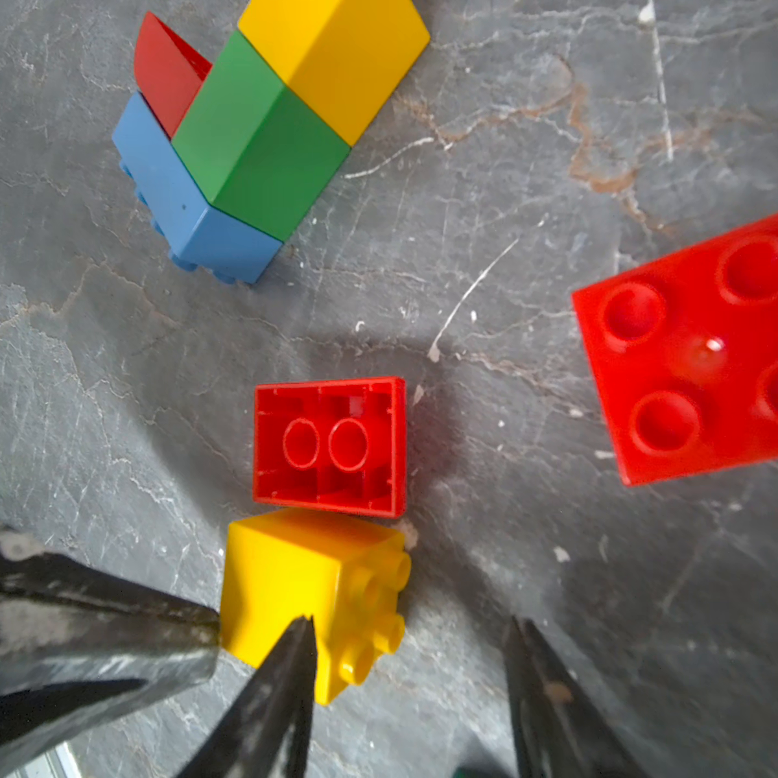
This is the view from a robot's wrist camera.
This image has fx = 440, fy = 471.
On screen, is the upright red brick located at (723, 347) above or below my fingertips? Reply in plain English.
The upright red brick located at (723, 347) appears above the fingertips in the image.
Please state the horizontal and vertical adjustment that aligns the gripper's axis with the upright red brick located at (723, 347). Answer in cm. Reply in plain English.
Needs 4.3 cm right and 6.5 cm up to point at the upright red brick located at (723, 347).
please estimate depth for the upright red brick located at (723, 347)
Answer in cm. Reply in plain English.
Depth: 6.2 cm.
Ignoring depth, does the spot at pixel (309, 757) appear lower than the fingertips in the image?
Yes.
